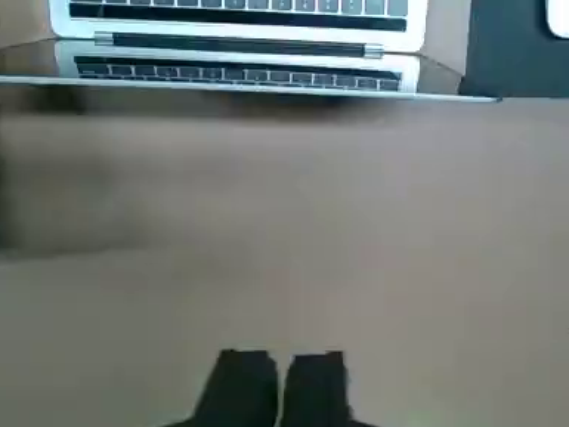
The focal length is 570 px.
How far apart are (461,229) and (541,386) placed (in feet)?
0.63

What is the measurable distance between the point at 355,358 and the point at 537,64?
1.044 ft

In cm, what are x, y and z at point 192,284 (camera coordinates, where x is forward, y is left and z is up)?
(53.7, 8.4, -6.6)

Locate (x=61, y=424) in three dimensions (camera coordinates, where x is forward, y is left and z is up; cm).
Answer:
(57.9, 22.0, -20.9)

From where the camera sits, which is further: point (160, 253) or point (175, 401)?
point (175, 401)

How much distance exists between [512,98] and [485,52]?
0.05 metres

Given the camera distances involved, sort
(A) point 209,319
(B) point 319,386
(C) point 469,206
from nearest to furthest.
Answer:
(B) point 319,386 < (C) point 469,206 < (A) point 209,319

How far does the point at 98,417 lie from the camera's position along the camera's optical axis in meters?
0.58

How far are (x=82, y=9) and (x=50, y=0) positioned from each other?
2.5cm

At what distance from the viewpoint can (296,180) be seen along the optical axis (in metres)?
0.51

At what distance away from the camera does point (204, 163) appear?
0.51m

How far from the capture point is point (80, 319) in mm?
548

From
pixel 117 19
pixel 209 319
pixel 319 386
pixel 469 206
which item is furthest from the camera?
pixel 209 319

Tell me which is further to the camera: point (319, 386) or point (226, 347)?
point (226, 347)

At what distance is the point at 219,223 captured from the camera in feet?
1.71

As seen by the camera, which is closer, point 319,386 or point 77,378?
point 319,386

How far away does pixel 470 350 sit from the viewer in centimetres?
55.3

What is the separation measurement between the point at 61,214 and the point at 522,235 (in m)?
0.42

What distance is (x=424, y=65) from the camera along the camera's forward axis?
16.75 inches

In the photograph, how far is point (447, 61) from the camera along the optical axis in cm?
47.9

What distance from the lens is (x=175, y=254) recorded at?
1.737ft

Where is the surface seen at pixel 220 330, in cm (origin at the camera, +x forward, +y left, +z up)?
(55.0, 6.0, -11.1)

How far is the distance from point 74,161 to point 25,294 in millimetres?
137
